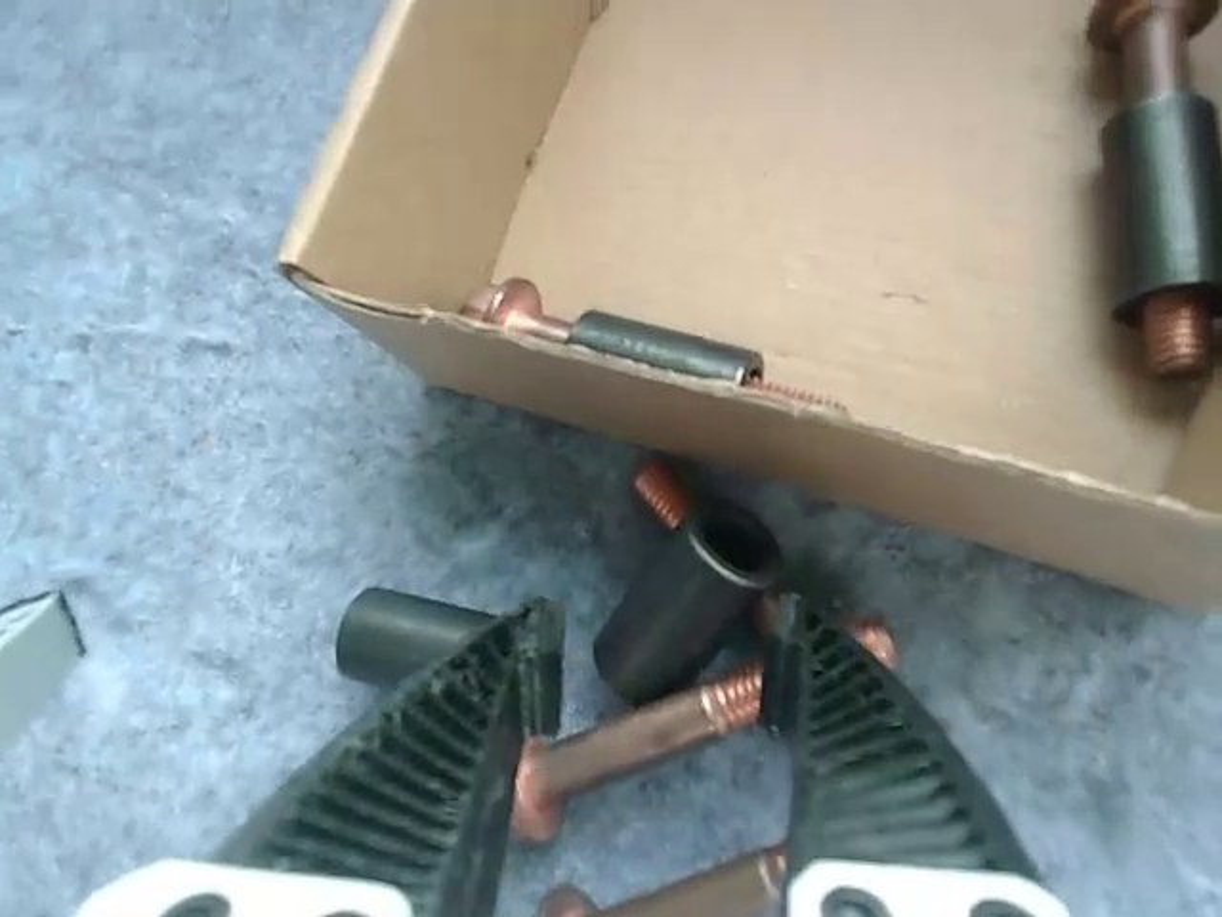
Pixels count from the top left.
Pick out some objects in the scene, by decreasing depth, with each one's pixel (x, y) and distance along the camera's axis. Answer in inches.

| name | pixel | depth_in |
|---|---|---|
| cardboard box | [892, 203] | 6.5 |
| copper bolt | [516, 304] | 6.5 |
| copper bolt | [659, 488] | 6.2 |
| copper bolt | [547, 776] | 5.6 |
| copper bolt | [1177, 325] | 5.3 |
| light gray block | [41, 644] | 5.3 |

